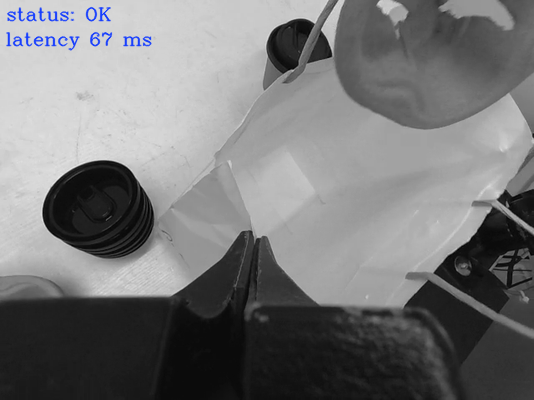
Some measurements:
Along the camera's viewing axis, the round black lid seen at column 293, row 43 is 0.415m out.
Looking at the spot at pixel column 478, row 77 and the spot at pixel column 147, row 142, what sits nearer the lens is the spot at pixel column 478, row 77.
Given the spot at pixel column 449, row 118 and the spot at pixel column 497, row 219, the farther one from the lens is the spot at pixel column 497, row 219.
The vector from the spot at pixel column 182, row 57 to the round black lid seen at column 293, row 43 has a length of 0.177m.
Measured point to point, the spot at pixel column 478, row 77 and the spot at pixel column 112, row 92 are 0.436m apart.
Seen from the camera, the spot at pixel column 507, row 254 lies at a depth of 0.518m.
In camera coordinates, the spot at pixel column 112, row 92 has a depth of 0.442m.
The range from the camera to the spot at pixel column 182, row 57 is 0.487m.
